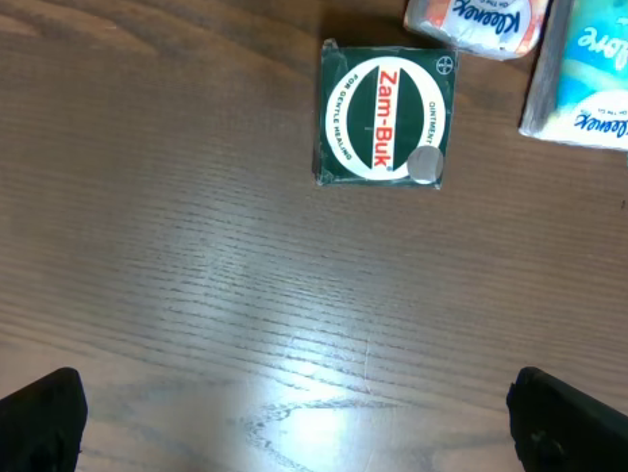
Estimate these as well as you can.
> Can you tell how far point (373, 138) is from the camera? Use inches. Write numbers in words.
eight inches
> If you measured from the camera, would point (569, 190) or point (382, 76) be closer?
point (382, 76)
> How do point (580, 27) and point (79, 350) compare, which is closer to the camera?
point (580, 27)
> For this image, determine the depth of point (326, 202). Use inches. Write numbers in words.
nine inches
> From this vantage point, how far off is point (558, 161)? Use inches. Write numbers in words.
nine inches
> Roughly how far is point (373, 138) from point (569, 190) in the actual scene? Use inches. Write numbers in words.
five inches
> Estimate the true distance between point (382, 76) and point (580, 27). Use inches. Write numbers in words.
three inches
